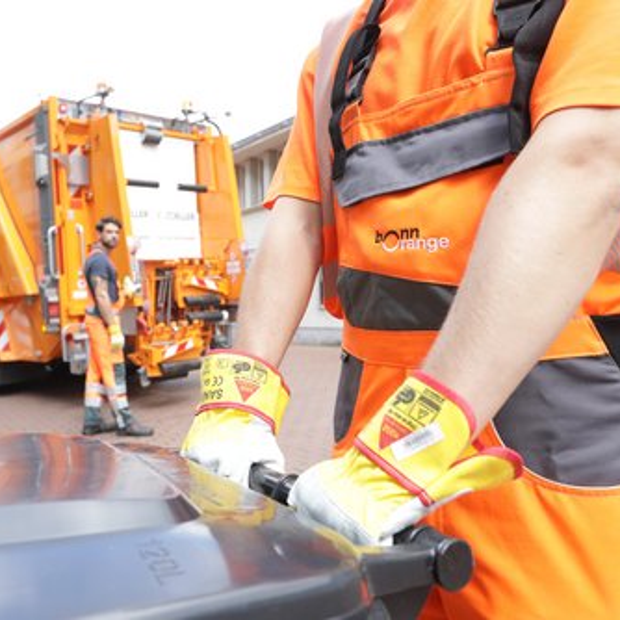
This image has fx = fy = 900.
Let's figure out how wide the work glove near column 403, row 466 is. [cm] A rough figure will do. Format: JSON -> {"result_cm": 14}
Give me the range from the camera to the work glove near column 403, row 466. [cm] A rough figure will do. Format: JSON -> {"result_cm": 113}
